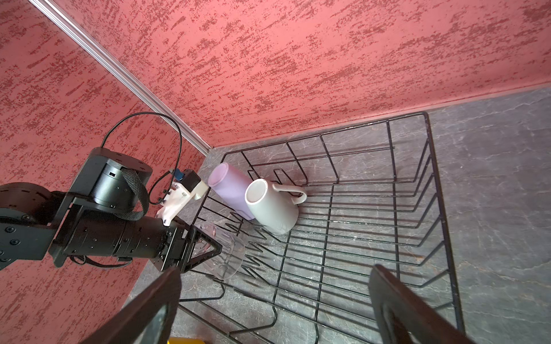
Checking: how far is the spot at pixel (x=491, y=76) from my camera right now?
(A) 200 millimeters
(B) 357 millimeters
(B)
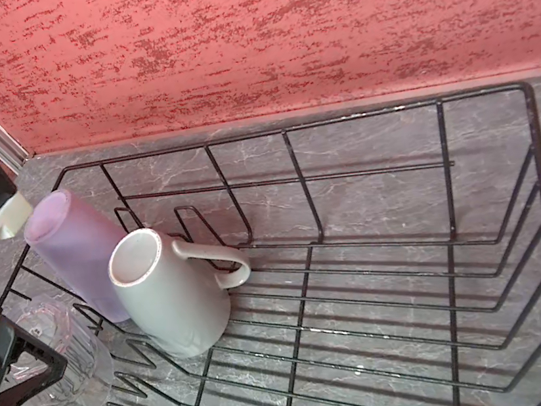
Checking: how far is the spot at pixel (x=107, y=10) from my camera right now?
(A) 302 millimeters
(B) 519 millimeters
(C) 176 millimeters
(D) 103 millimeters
(B)
